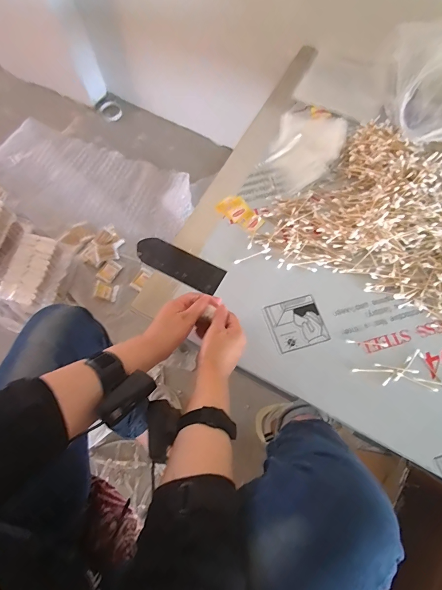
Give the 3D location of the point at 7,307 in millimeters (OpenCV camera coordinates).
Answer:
(-648, 37, 1028)

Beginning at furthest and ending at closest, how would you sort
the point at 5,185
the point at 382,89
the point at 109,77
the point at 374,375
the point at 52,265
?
the point at 109,77 > the point at 5,185 > the point at 52,265 > the point at 382,89 > the point at 374,375

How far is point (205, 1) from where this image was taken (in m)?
1.033

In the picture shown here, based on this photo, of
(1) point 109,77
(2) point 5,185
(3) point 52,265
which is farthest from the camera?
(1) point 109,77

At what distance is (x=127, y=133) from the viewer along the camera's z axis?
1.292 metres

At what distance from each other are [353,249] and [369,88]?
1.307ft

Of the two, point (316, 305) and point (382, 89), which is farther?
point (382, 89)

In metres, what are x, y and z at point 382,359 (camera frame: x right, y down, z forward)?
(0.279, 0.112, 0.586)

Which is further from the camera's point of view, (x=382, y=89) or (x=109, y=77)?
(x=109, y=77)

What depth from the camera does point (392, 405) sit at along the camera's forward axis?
561 millimetres

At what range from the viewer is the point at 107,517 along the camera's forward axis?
0.523m

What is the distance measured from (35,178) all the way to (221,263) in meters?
0.917

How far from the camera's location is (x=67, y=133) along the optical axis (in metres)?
1.306

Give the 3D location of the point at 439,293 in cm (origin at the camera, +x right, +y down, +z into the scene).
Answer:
(39.6, -0.4, 61.3)

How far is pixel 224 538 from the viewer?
28.9 cm

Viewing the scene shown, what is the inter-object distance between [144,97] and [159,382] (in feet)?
3.482

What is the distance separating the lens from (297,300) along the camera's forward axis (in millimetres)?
623

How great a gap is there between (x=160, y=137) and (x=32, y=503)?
3.975 feet

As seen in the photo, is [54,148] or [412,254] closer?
[412,254]

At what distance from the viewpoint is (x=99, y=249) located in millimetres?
1104

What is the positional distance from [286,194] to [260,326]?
285mm

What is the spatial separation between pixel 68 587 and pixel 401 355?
1.892 ft

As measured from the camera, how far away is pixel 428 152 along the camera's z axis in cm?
65.7
